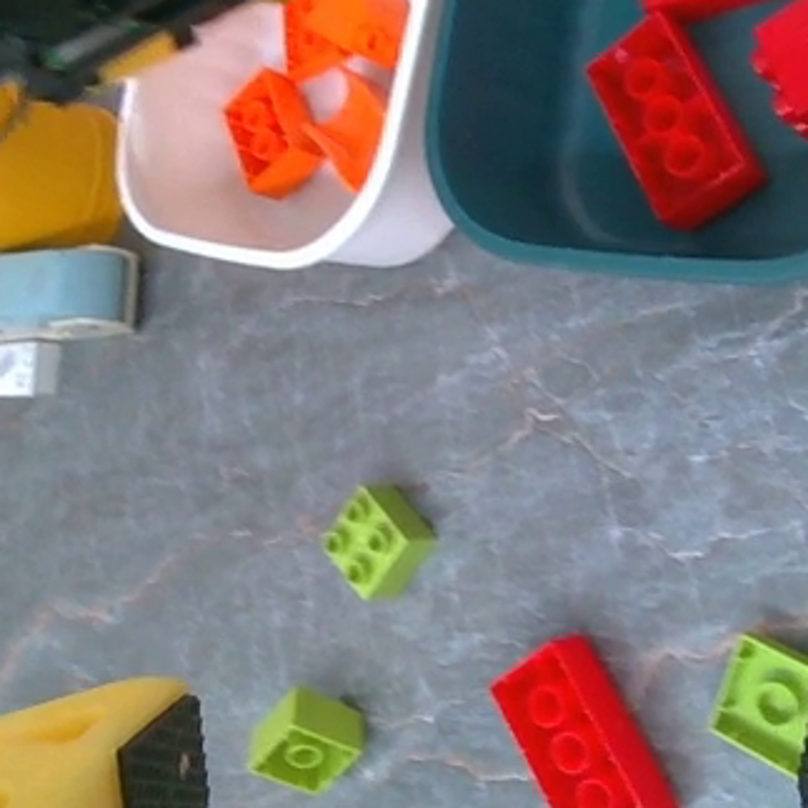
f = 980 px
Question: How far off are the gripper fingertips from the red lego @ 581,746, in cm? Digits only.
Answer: 23.5

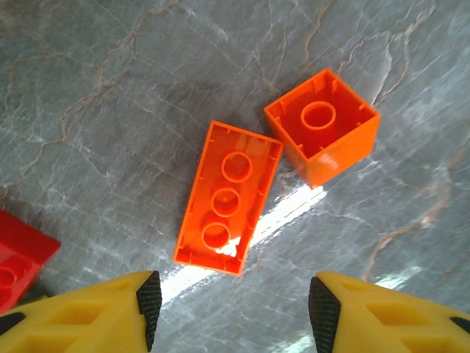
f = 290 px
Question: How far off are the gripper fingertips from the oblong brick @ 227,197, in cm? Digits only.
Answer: 4.3

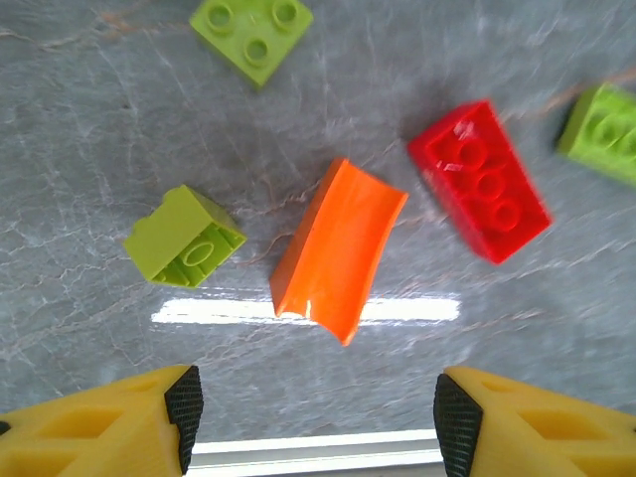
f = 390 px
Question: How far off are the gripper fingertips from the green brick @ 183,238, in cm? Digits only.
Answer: 7.0

